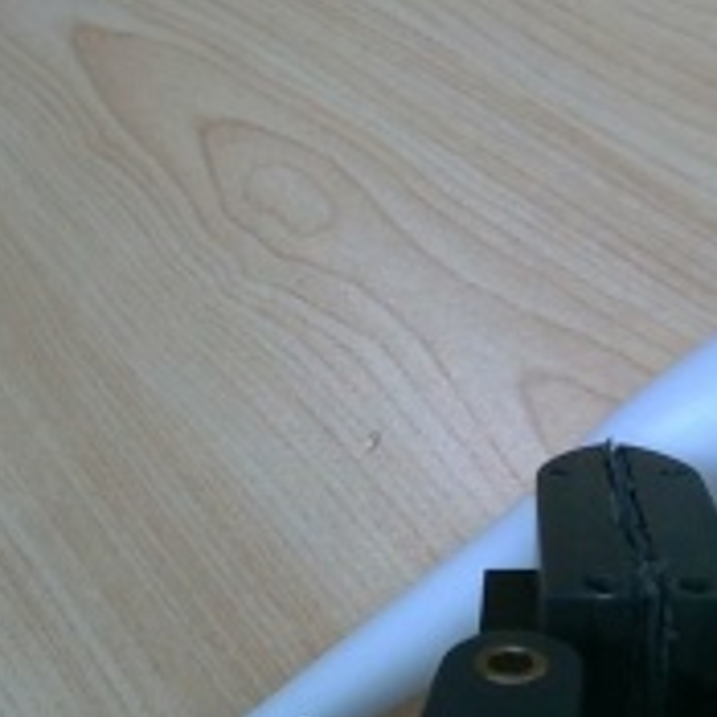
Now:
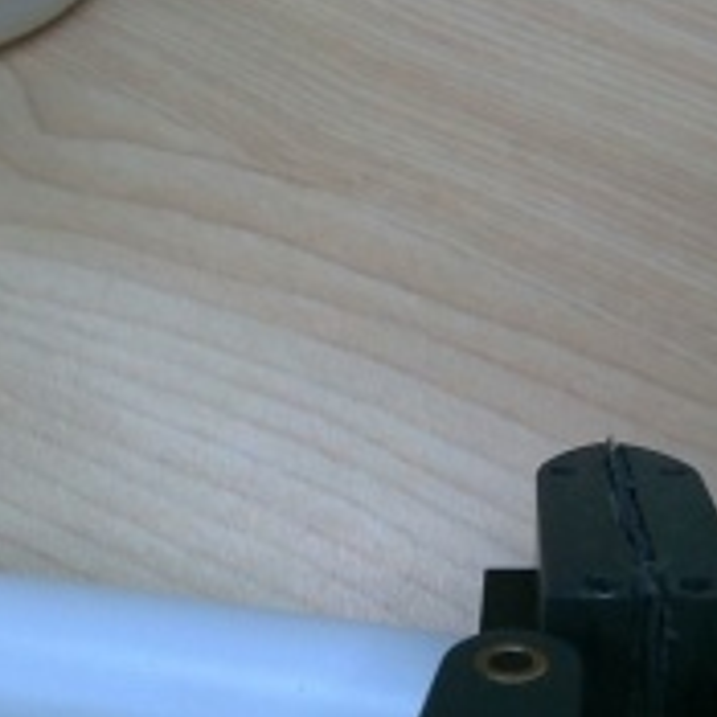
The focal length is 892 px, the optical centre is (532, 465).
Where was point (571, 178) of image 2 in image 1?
out of view
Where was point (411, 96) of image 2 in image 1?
out of view
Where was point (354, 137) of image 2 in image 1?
out of view
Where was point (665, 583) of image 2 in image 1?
on the gripper
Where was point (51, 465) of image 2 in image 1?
out of view
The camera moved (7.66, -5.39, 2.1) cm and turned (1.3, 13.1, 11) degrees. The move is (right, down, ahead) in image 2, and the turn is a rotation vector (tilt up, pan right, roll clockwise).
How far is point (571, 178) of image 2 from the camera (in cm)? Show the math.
In image 1: out of view, so can't triangulate
Depth ≈ 16.3 cm
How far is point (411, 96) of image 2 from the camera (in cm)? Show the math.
In image 1: out of view, so can't triangulate
Depth ≈ 17.5 cm
